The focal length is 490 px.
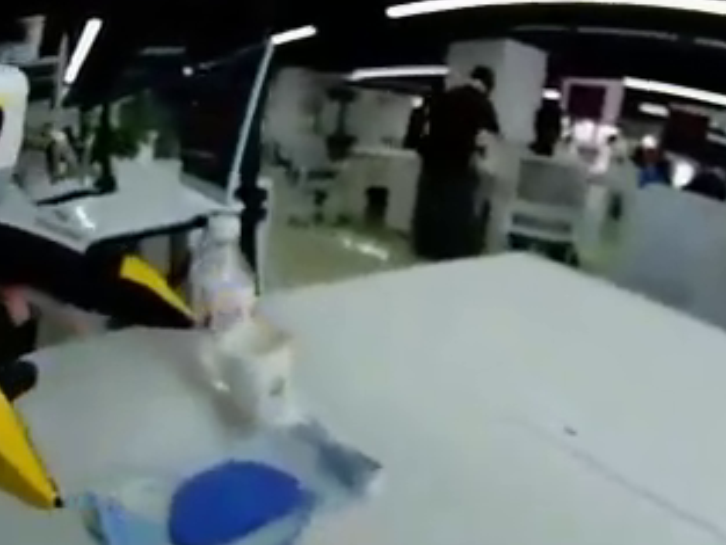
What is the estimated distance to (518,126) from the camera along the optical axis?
493.0 cm

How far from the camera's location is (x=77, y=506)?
0.321 m

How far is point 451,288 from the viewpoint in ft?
2.832

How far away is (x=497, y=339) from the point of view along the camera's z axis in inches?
25.92

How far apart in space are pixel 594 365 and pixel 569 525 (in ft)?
1.058

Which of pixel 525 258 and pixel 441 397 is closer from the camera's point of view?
pixel 441 397

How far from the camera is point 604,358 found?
616 millimetres

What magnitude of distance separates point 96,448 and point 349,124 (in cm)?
519.8

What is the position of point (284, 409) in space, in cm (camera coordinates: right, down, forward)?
(-7.7, 12.6, 45.0)

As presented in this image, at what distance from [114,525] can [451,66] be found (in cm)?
571.0

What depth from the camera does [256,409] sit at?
42.7 centimetres

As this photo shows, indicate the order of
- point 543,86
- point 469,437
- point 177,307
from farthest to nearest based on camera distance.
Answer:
point 543,86 → point 469,437 → point 177,307

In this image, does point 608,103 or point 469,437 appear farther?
point 608,103

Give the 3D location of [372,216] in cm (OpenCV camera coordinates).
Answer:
(8.4, -55.7, 491.3)

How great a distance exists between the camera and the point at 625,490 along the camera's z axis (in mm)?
357

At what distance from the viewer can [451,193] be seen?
147.23 inches

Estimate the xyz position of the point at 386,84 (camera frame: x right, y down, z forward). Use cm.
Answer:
(20.1, -225.8, 560.0)

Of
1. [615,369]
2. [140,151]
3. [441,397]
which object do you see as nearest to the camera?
[441,397]

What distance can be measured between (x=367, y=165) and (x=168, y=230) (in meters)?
4.326

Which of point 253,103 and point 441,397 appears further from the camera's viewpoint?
point 253,103

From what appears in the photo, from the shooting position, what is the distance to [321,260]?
375.5 centimetres

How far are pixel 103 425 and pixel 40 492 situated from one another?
36.2 centimetres

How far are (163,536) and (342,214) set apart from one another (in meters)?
4.740
